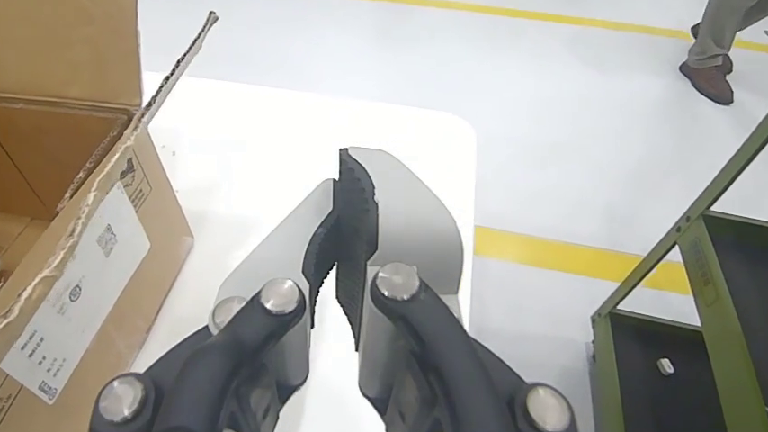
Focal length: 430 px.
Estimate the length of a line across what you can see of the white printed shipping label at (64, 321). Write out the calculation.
Real span ≈ 13.1 cm
Endpoints: (24, 386), (134, 210)
Apparent span = sqrt((134 - 24)^2 + (386 - 210)^2) = 208 px
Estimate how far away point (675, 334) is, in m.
0.846
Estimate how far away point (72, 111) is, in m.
0.326
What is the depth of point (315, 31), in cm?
190.6
